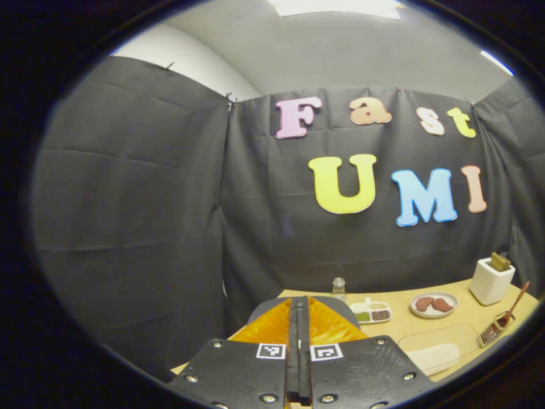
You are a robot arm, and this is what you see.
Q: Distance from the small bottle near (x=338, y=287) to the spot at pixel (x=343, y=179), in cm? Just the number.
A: 60.0
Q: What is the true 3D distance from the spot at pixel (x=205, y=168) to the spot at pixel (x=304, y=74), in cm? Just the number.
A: 253.4
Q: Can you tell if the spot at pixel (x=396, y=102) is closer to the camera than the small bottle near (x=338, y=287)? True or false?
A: false
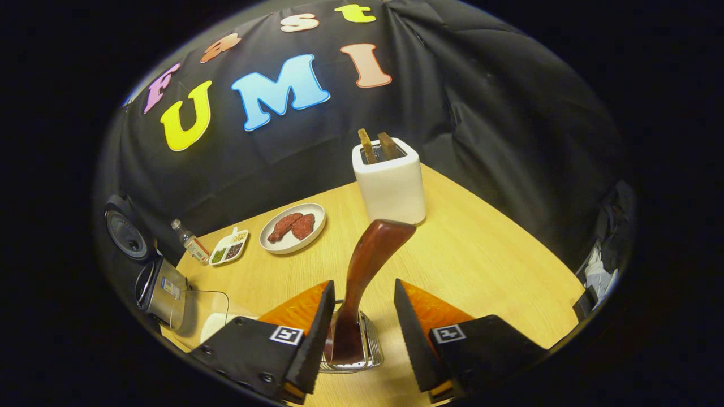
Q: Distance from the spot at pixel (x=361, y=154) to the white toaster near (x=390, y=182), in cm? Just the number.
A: 12.9
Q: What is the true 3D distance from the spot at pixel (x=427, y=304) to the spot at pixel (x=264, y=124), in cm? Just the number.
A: 80.1
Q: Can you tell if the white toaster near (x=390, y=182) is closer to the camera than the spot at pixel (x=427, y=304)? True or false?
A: false
